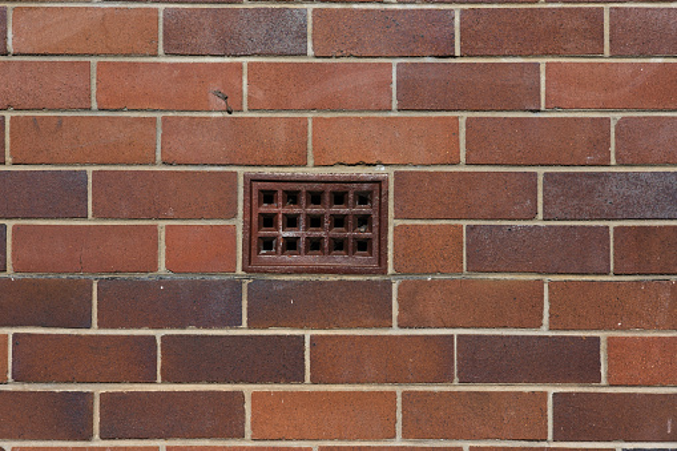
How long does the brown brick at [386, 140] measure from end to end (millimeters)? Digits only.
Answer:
224
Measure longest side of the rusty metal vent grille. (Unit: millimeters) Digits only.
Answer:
221
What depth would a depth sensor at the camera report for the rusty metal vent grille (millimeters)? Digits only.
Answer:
912
